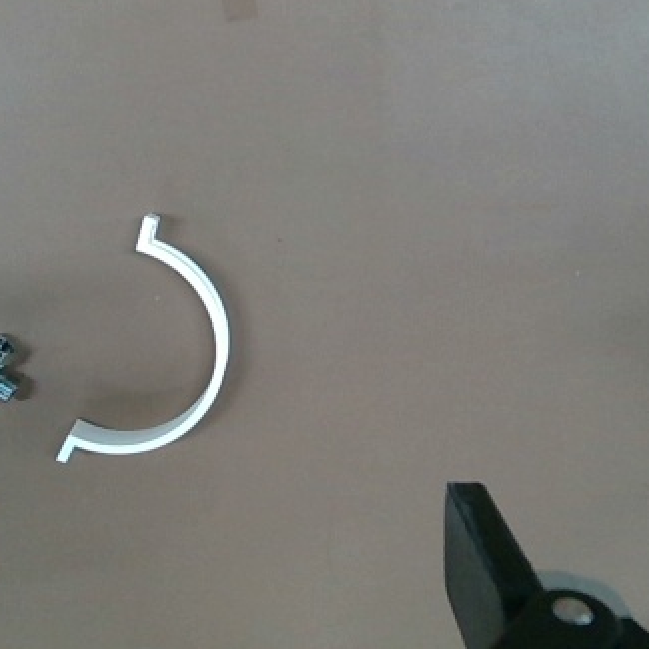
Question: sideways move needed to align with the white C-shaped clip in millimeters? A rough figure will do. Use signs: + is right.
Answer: -121

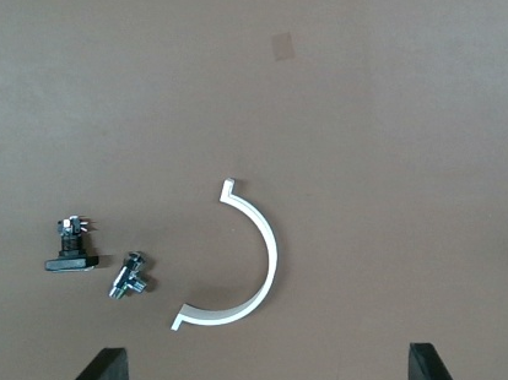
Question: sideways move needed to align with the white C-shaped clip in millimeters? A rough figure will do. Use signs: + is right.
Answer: -118

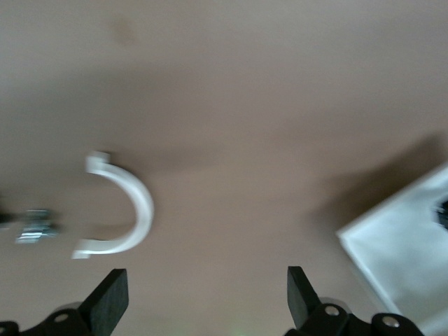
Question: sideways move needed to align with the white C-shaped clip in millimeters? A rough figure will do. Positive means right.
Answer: -174

